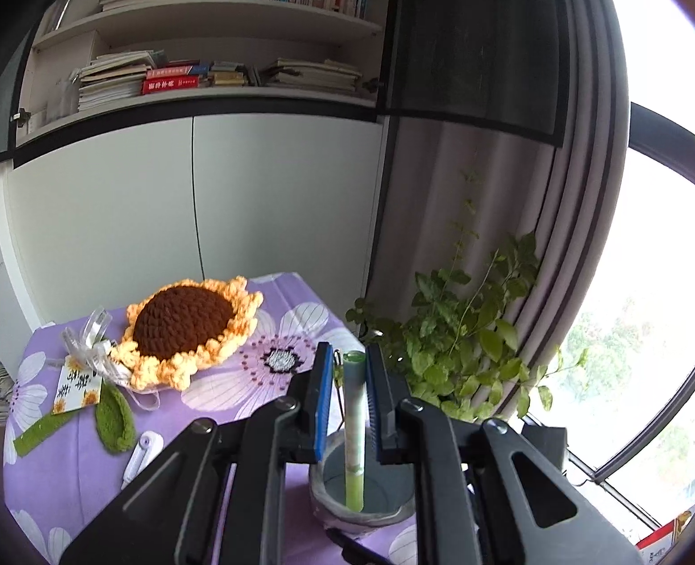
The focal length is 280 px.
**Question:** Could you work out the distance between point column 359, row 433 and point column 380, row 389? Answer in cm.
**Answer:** 4.9

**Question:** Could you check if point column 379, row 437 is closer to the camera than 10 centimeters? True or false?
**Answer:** True.

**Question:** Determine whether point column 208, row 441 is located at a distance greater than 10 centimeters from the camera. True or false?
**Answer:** False.

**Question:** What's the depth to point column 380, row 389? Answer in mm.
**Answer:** 88

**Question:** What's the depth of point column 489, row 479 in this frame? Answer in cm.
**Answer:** 5.2

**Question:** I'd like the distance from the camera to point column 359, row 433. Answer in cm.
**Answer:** 11.9

